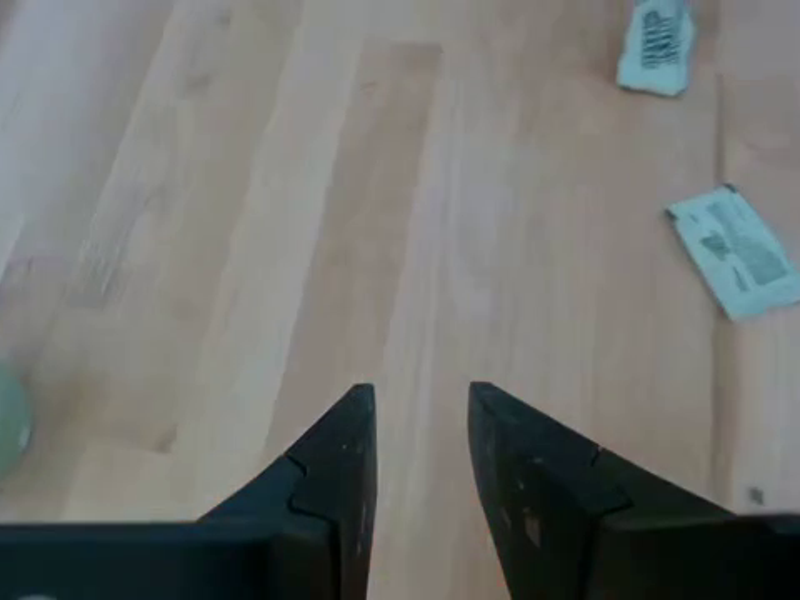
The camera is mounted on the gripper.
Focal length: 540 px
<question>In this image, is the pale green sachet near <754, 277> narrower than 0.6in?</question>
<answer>no</answer>
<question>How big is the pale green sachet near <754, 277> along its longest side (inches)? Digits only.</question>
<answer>2.3</answer>
